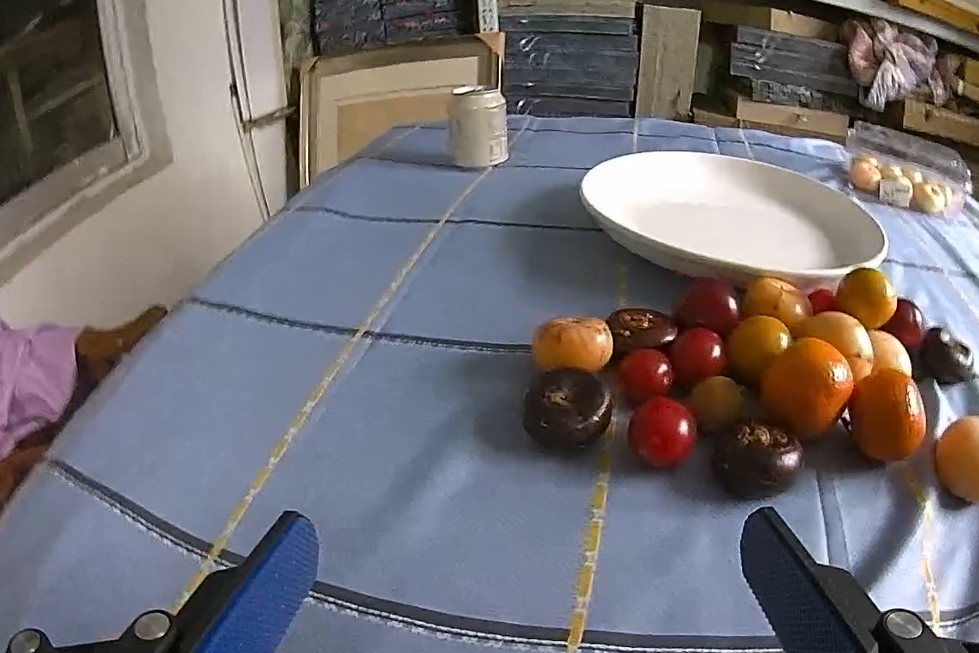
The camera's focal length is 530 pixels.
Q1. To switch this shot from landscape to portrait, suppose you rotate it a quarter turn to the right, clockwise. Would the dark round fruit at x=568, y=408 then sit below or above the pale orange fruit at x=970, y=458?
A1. above

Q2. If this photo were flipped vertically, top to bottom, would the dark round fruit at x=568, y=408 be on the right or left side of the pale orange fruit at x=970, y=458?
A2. left

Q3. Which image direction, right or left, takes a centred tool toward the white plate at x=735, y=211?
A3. right

